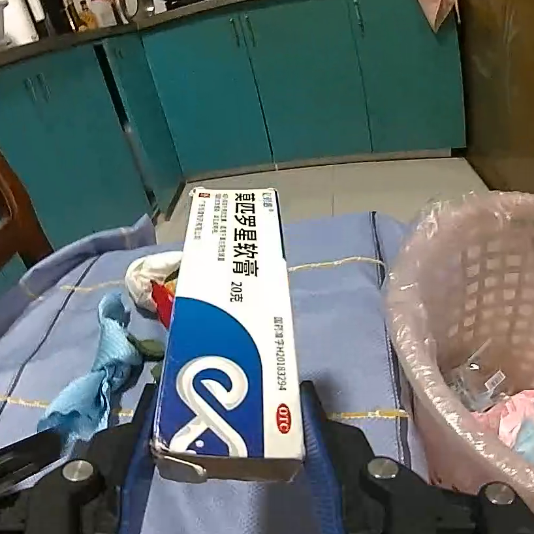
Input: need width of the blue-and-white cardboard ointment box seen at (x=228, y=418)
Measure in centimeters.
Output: 3.5 centimeters wide.
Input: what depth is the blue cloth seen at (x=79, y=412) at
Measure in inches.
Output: Approximately 9.6 inches.
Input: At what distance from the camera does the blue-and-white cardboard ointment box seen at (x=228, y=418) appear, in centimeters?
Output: Roughly 9.7 centimeters from the viewpoint.
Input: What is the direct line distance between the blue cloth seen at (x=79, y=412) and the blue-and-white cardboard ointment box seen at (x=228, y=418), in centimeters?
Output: It's about 18.5 centimeters.
